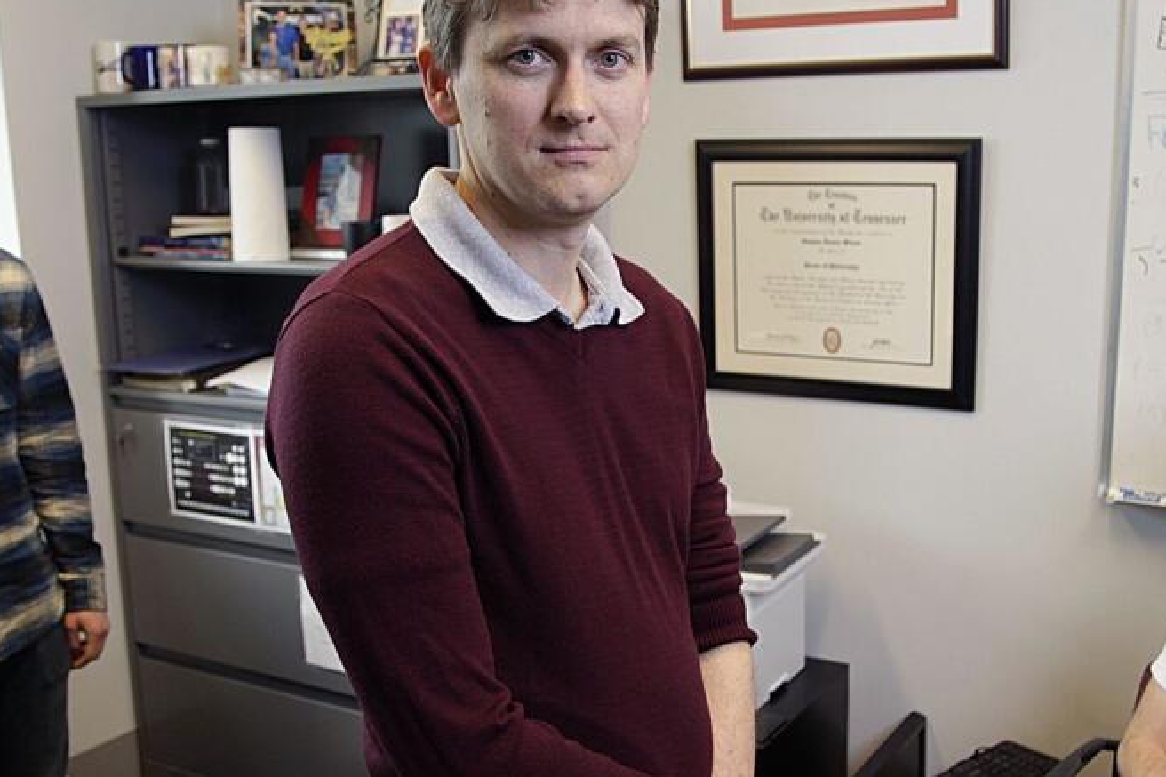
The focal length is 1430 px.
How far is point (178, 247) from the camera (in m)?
3.039
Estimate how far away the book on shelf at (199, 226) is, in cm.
308.2
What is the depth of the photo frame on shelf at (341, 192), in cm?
307.8
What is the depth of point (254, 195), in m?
2.939
